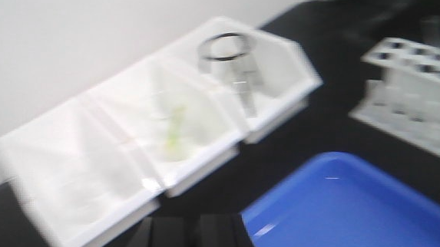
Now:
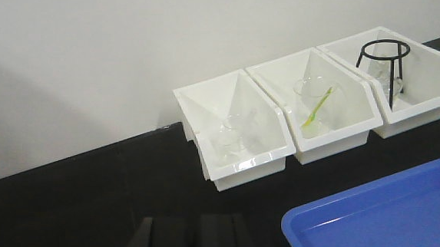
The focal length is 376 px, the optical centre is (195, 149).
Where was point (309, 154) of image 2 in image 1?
[178, 186]
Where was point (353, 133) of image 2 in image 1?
[214, 152]
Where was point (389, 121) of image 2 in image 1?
[249, 128]
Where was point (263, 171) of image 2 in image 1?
[127, 221]
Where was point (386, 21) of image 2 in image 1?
[224, 8]
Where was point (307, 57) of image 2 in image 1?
[148, 69]
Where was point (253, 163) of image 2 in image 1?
[109, 222]
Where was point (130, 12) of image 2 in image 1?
out of view
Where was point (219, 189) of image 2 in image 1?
out of view
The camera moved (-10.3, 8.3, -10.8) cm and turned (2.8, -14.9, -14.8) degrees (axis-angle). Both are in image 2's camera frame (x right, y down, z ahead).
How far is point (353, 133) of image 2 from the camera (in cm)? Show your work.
In image 1: (214, 152)
Lens distortion: small
With the camera's turn undone = (214, 152) rotated by (-2.8, 14.9, 14.8) degrees = (311, 189)
Shift in y = 189 - 133 = 56 px
Pixels from centre = 189 - 149 = 40 px
Depth = (focal length * move down - pixels from centre * move ahead) / shift = (376 * 8.3 - 40 * (-10.8)) / 56 = (3120.8 - (-432)) / 56 = 3552.8 / 56 = 63.4 cm
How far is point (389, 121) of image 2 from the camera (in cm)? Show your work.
In image 1: (249, 128)
Lens distortion: small
With the camera's turn undone = (249, 128) rotated by (-2.8, 14.9, 14.8) degrees = (355, 174)
Shift in y = 174 - 121 = 53 px
Pixels from centre = 174 - 149 = 25 px
Depth = (focal length * move down - pixels from centre * move ahead) / shift = (376 * 8.3 - 25 * (-10.8)) / 53 = (3120.8 - (-270)) / 53 = 3390.8 / 53 = 64.0 cm
